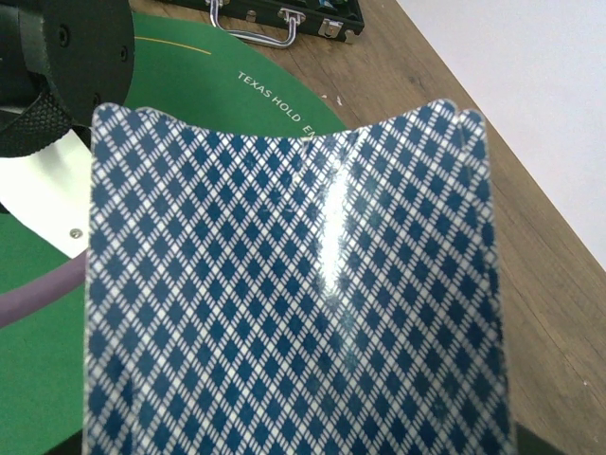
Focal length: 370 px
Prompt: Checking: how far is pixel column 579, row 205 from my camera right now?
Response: Estimated at 498 mm.

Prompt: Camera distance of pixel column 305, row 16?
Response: Depth: 457 mm.

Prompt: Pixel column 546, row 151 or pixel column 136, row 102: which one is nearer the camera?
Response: The nearer one is pixel column 136, row 102.

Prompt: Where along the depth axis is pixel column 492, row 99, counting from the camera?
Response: Estimated at 542 mm.

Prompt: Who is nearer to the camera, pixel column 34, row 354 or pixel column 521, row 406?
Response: Pixel column 34, row 354 is the nearer one.

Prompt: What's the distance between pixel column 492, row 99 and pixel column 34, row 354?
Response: Roughly 615 mm in a straight line.

